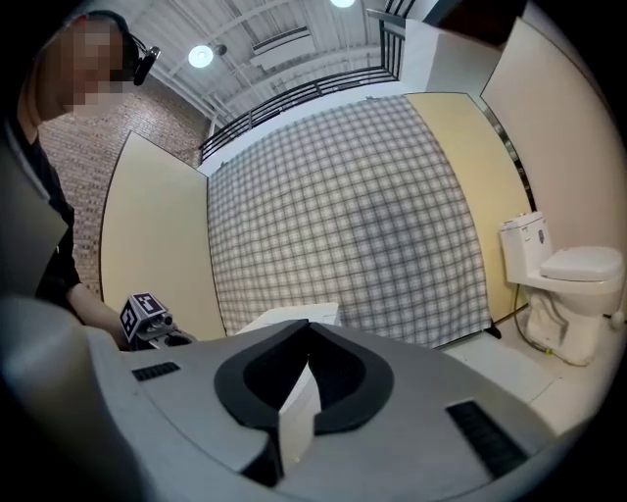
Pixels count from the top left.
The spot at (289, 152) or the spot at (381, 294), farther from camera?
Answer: The spot at (289, 152)
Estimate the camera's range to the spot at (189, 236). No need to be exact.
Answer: Approx. 1012 millimetres
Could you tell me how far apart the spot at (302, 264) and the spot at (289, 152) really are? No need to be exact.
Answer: Approx. 787 millimetres
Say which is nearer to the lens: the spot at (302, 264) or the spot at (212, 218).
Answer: The spot at (302, 264)
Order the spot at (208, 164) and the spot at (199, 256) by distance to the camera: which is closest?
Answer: The spot at (199, 256)
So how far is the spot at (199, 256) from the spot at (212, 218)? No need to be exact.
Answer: Approx. 365 millimetres
